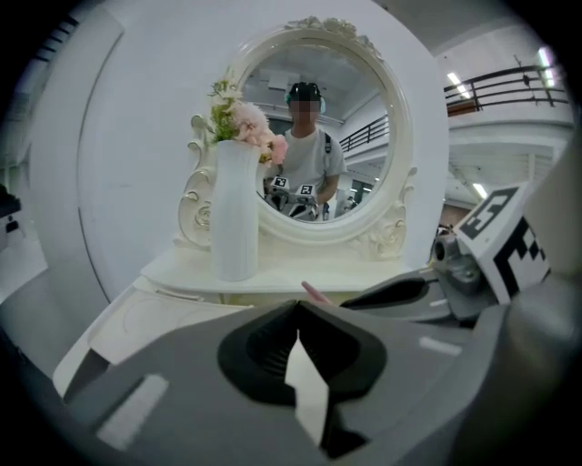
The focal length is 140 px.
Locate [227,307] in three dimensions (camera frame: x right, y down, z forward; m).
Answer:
(-0.106, 0.120, 0.191)

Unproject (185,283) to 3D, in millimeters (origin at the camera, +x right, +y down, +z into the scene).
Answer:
(-200, 95, 206)

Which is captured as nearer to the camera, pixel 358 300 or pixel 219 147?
pixel 358 300

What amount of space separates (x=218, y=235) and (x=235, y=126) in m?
0.175

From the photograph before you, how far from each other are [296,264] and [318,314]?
25.5 cm

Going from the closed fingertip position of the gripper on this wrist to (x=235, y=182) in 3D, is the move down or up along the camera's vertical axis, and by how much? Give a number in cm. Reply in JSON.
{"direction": "up", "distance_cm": 13.4}

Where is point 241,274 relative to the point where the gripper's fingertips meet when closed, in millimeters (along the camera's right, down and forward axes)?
(-106, 25, 131)

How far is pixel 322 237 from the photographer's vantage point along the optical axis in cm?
33.8

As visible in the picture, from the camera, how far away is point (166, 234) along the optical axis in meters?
0.306

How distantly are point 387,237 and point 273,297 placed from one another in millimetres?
364

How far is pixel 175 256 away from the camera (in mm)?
269

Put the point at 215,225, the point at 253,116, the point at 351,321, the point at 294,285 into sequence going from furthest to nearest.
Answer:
the point at 294,285 > the point at 215,225 > the point at 253,116 > the point at 351,321

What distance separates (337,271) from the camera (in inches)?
12.83

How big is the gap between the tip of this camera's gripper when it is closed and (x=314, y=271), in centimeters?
21.0

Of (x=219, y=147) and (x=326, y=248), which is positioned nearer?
(x=219, y=147)

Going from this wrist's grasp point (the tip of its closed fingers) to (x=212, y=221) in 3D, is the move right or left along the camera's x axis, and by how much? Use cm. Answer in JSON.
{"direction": "left", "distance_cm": 15.0}

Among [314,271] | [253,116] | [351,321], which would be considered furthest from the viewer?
[314,271]

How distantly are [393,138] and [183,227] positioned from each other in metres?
0.635

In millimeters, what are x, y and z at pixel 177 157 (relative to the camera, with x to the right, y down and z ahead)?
(-293, -190, 258)

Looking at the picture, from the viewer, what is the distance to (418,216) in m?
0.406

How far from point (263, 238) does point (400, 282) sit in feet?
0.907

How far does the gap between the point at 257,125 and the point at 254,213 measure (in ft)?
0.473

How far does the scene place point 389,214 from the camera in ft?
1.164

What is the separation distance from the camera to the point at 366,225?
1.142ft

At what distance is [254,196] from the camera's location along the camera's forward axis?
23.2cm

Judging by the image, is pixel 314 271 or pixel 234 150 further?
pixel 314 271

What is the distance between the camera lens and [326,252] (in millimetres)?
360
